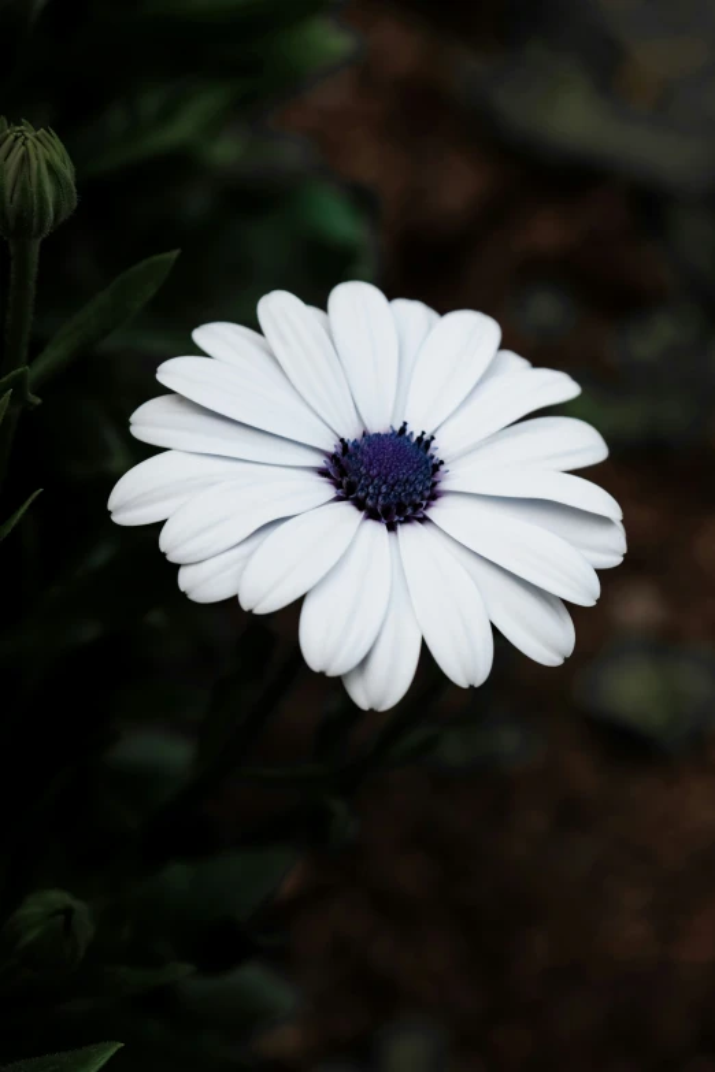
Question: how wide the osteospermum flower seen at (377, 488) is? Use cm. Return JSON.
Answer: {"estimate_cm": 5.9}

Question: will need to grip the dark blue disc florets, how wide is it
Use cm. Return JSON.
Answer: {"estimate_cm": 1.3}

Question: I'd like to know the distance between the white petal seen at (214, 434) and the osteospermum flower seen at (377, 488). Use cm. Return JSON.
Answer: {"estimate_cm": 2.0}

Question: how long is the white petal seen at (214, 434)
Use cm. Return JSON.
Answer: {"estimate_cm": 2.3}

